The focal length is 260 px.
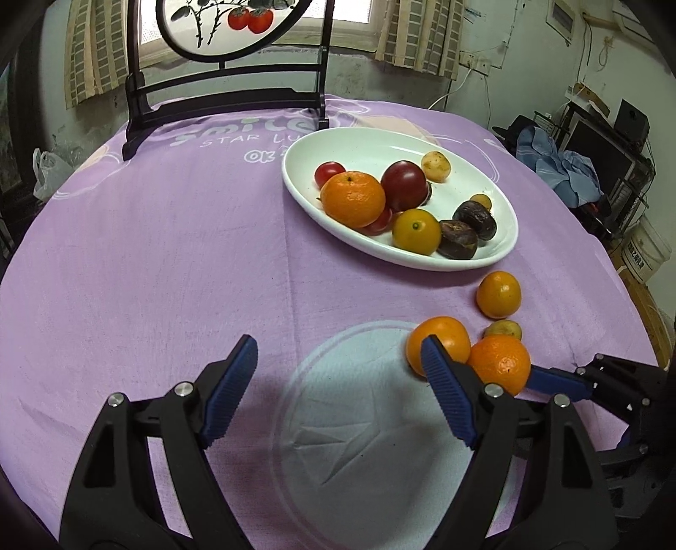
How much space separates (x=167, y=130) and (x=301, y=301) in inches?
17.73

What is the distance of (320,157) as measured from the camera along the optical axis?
0.924ft

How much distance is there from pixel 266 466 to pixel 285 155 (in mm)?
249

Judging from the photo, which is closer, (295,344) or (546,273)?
(295,344)

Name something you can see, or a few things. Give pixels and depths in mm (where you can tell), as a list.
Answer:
- cherry tomato [328,172]
- black framed screen [237,25]
- dark red plum-like fruit [405,185]: 181 mm
- large orange [500,363]: 117 mm
- yellow citrus [416,230]: 174 mm
- smaller tangerine [439,340]

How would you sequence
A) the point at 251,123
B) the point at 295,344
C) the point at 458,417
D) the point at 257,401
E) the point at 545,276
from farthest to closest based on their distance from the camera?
1. the point at 251,123
2. the point at 545,276
3. the point at 295,344
4. the point at 257,401
5. the point at 458,417

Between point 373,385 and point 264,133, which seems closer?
point 373,385

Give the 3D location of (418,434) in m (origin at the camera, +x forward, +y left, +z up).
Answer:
(0.123, -0.047, -0.096)

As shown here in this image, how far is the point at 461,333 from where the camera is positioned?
13.4cm

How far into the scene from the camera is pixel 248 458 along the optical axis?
10.4cm

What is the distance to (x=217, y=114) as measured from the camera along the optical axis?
1.275 ft

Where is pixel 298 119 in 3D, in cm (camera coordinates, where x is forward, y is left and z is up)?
(39.2, 6.7, 25.6)

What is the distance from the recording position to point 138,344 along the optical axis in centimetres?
13.1

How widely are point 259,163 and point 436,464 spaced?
1.074 feet

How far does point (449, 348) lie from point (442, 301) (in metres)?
0.063

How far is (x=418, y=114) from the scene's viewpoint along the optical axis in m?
0.471

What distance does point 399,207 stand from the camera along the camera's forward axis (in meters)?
0.192

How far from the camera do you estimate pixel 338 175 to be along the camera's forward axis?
0.175m
